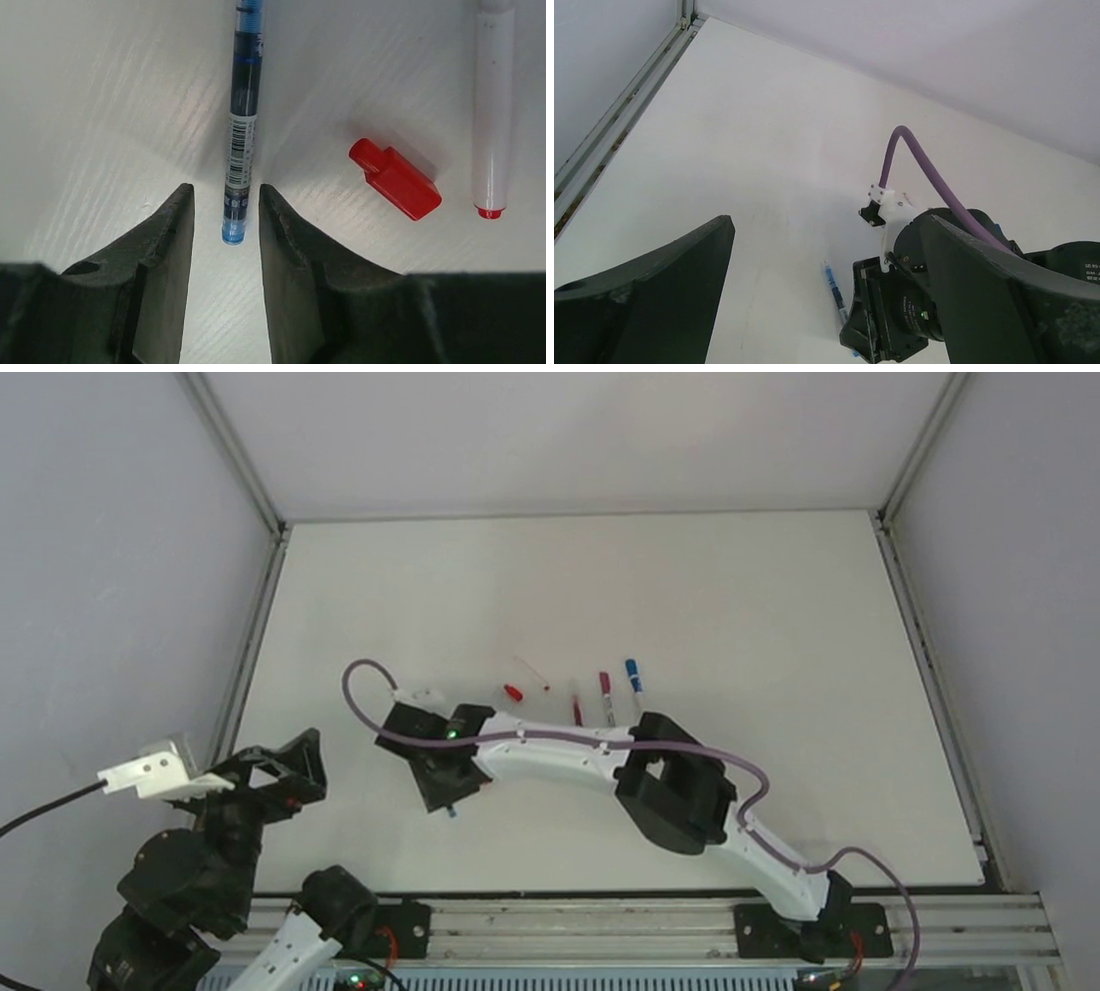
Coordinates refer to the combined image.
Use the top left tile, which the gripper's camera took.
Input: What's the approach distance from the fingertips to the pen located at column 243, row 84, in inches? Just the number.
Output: 0.6
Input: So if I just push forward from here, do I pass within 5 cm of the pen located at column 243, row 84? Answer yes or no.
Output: Yes.
